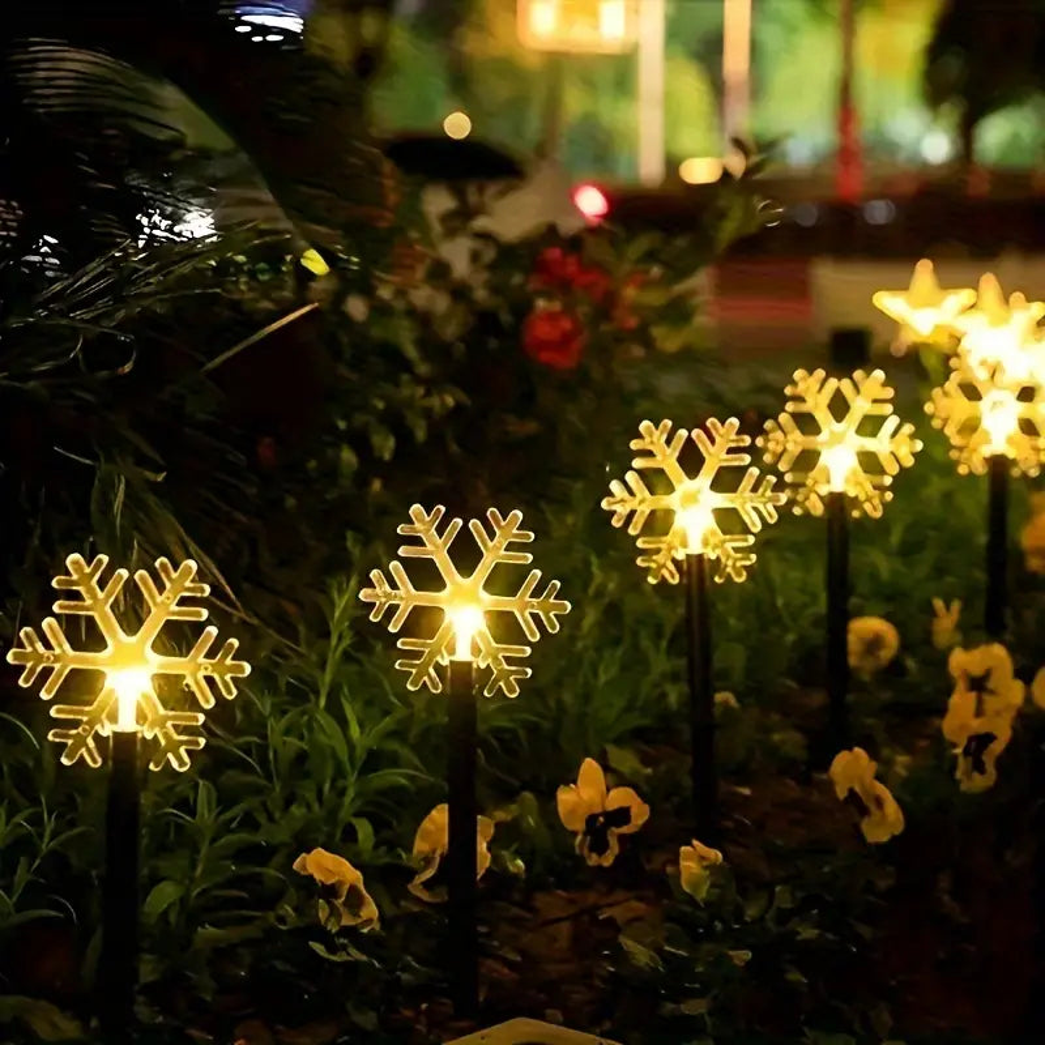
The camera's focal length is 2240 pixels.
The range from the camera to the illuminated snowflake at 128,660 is 1.21 meters.
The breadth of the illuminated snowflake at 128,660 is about 0.12 meters.
